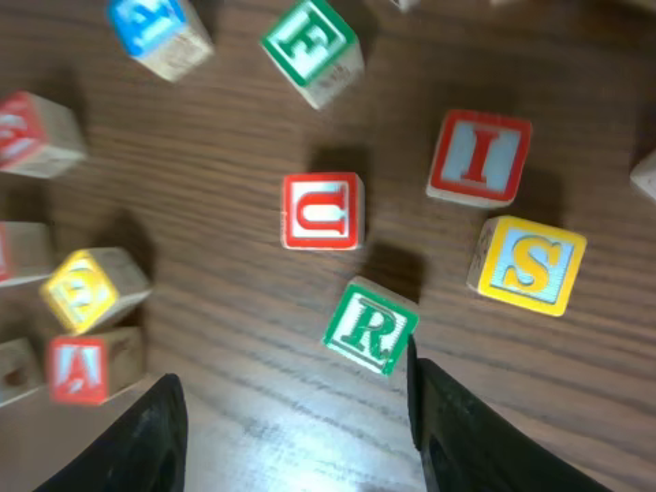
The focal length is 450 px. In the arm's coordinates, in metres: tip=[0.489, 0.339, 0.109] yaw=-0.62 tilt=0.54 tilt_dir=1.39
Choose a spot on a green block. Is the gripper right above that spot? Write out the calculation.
Green block: at (376, 319)
Going straight down, the gripper lands at: (338, 343)
Error right in the image ≈ 0.015 m
Error up in the image ≈ 0.010 m
Image right, in the arm's axes = (cos(yaw), sin(yaw)) = (cos(-0.62), sin(-0.62)) = (0.814, -0.581)
Image up, in the arm's axes = (-sin(yaw), cos(yaw)) = (0.581, 0.814)
Move = error right × image right + error up × image up = 0.015 × (0.814, -0.581) + 0.010 × (0.581, 0.814) = (0.018, -0.001) m
Target = tip + move = (0.489, 0.339) + (0.018, -0.001) = (0.507, 0.338) m
Length of the move = √(0.018² + (-0.001)²) = 0.018 m
Lined up (within 0.02 m)? 0.018 < 0.02, so yes
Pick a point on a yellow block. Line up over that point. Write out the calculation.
Yellow block: at (78, 293)
Going straight down, the gripper lands at: (338, 343)
Error right in the image ≈ -0.121 m
Error up in the image ≈ 0.018 m
Image right, in the arm's axes = (cos(yaw), sin(yaw)) = (cos(-0.62), sin(-0.62)) = (0.814, -0.581)
Image up, in the arm's axes = (-sin(yaw), cos(yaw)) = (0.581, 0.814)
Move = error right × image right + error up × image up = -0.121 × (0.814, -0.581) + 0.018 × (0.581, 0.814) = (-0.088, 0.085) m
Target = tip + move = (0.489, 0.339) + (-0.088, 0.085) = (0.401, 0.424) m
Length of the move = √((-0.088)² + 0.085²) = 0.122 m
Lined up before the move (within 0.02 m)? 0.122 ≥ 0.02, so no
